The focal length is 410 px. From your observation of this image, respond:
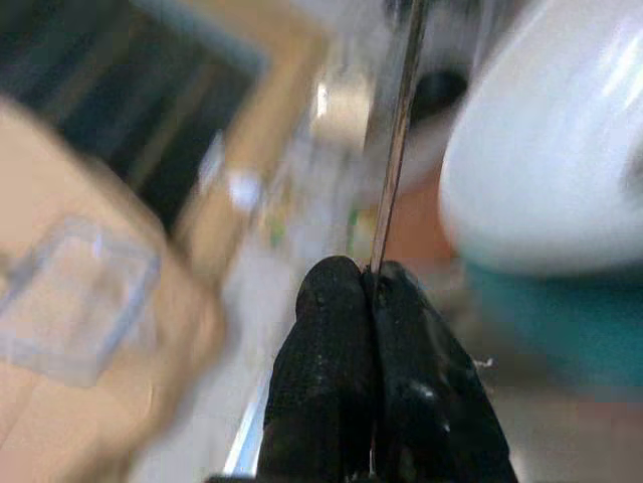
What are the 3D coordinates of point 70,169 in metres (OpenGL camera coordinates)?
(-0.264, 0.076, -0.422)

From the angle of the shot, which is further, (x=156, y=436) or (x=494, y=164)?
(x=156, y=436)

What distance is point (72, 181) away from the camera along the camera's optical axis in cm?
41.7

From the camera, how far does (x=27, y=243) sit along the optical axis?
1.253 feet

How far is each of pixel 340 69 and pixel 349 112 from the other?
0.168 feet

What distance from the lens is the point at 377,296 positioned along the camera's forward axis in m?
0.08

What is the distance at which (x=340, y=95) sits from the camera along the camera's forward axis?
1.517ft

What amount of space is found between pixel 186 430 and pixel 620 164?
41.5cm

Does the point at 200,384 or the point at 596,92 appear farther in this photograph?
the point at 200,384

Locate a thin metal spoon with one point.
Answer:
[396,151]

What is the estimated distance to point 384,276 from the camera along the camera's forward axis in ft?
0.27

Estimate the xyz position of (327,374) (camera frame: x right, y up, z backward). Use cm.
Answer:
(0.0, -2.0, -6.0)

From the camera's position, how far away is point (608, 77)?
0.17 m

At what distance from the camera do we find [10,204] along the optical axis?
1.284 feet

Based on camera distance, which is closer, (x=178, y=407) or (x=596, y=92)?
(x=596, y=92)

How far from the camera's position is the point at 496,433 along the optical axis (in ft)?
0.19

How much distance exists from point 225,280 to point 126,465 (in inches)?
7.80
